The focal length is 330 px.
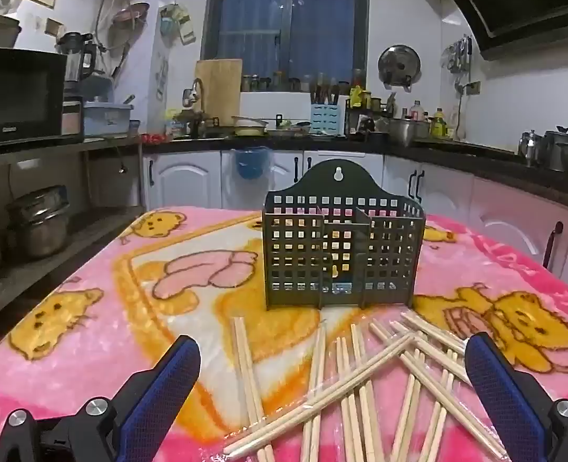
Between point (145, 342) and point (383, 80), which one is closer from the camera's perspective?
point (145, 342)

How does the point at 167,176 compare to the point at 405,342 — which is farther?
the point at 167,176

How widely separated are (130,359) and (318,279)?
0.214 metres

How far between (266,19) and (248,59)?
352 mm

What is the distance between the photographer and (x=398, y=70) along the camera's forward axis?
190.4 cm

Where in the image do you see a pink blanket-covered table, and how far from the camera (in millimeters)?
(64,379), 220 millimeters

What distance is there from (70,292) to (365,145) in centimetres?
147.9

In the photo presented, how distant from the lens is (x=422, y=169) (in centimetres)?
113.2

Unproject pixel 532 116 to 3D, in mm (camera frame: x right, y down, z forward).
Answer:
(1075, -538, 1062)

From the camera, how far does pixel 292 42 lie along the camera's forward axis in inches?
79.69

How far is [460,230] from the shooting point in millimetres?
677

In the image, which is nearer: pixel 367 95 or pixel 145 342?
pixel 145 342

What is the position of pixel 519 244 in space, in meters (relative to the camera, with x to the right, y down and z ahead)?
(0.517, 0.024, 0.582)

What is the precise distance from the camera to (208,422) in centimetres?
19.8

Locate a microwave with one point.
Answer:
[5, 96]

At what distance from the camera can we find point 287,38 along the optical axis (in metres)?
2.010

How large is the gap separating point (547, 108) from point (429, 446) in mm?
1447

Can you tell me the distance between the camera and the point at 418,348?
0.269 m

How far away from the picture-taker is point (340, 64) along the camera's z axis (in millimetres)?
2036

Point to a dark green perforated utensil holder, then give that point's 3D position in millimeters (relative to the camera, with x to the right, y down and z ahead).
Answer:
[340, 254], at (63, 26, 357)
